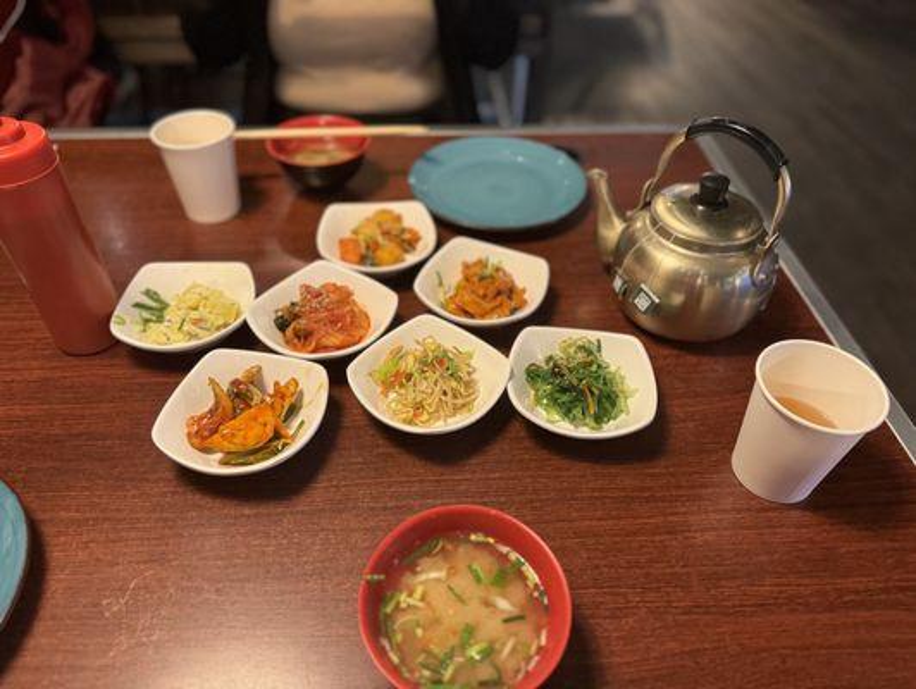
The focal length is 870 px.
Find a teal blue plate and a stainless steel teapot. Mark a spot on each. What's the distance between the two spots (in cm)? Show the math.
Teal blue plate: pixel (498, 183), depth ≈ 83.1 cm
Stainless steel teapot: pixel (694, 243), depth ≈ 60.9 cm
Difference across the image ≈ 15.2 cm
Depth difference = 83.1 - 60.9 = 22.2 cm
Total distance = sqrt(difference across the image^2 + depth difference^2) = sqrt(15.2^2 + 22.2^2) = 26.9 cm
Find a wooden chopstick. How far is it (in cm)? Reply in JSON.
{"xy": [331, 131], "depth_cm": 80.1}
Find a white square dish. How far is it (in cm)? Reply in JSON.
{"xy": [222, 374], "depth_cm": 59.9}
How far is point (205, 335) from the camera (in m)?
0.638
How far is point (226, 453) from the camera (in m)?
0.556
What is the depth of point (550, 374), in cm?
61.1
